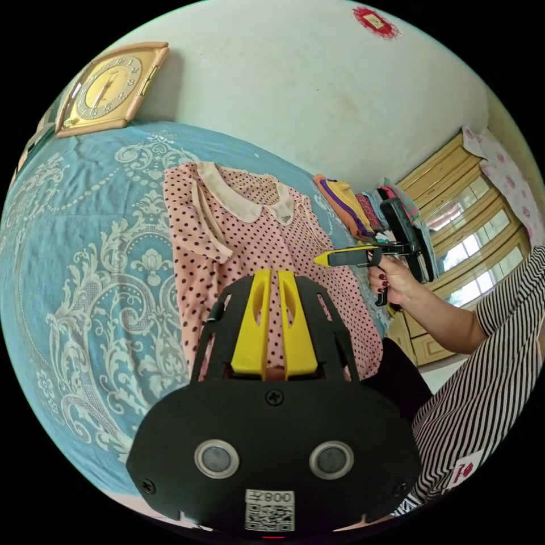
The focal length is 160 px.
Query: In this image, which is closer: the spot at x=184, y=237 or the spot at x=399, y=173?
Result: The spot at x=184, y=237
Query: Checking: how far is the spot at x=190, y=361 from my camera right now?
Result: About 16.8 centimetres
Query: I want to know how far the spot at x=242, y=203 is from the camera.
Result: About 37.9 centimetres
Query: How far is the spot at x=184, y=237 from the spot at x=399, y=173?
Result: About 197.1 centimetres
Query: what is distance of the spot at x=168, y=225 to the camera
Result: About 24.7 centimetres
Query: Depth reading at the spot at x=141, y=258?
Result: About 19.7 centimetres
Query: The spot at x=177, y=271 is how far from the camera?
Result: About 21.6 centimetres
